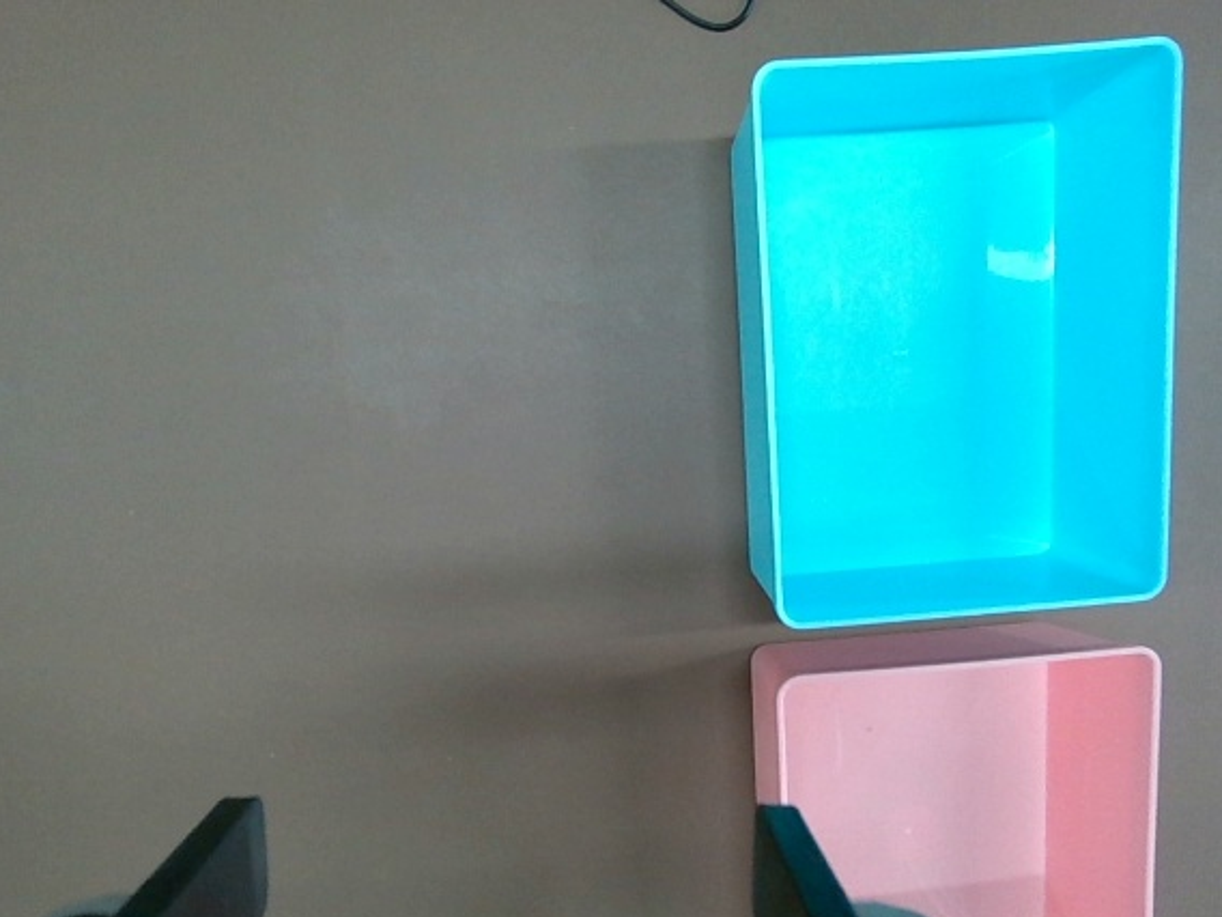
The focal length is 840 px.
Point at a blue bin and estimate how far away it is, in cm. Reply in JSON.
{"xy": [958, 216], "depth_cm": 55.8}
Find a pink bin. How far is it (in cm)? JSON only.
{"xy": [967, 769], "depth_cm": 61.2}
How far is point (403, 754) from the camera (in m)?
0.598
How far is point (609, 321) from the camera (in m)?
0.562
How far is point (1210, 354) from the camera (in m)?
0.578
